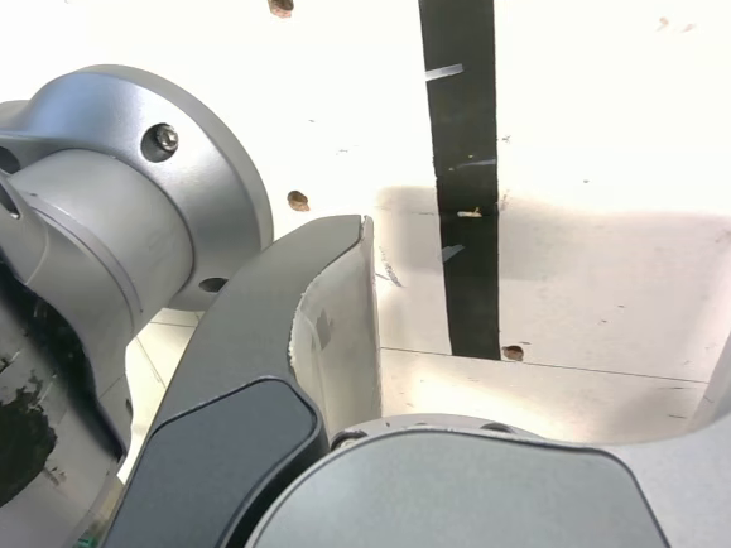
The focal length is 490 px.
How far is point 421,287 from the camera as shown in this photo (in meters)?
0.19

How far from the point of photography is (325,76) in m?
0.15

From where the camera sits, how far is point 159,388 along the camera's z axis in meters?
0.30

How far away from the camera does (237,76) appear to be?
0.16m

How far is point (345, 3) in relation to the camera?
0.14 m

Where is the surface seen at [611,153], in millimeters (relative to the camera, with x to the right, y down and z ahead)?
(72, -35, 143)

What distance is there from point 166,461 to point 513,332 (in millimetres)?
154

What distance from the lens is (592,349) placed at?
18.8 cm

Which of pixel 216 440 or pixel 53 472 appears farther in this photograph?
pixel 53 472

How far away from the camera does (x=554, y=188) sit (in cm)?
15.5

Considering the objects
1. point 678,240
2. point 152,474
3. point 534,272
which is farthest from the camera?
point 534,272

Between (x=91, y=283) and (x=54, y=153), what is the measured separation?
0.197 feet

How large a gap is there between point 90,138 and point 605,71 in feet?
0.54

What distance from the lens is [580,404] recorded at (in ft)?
0.68

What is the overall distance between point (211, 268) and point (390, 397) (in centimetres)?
10.6

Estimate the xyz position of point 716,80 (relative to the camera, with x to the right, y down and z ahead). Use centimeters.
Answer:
(9.1, -5.0, 12.5)

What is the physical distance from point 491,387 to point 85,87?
197mm

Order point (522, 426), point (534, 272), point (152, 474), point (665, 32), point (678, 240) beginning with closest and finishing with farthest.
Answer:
point (152, 474), point (665, 32), point (678, 240), point (534, 272), point (522, 426)

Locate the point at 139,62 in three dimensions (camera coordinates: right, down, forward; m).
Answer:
(-0.079, -0.074, 0.171)

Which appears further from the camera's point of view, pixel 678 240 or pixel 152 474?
pixel 678 240

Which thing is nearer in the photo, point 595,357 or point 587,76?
point 587,76

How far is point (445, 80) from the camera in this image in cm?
14.5

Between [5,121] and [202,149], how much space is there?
0.254 ft
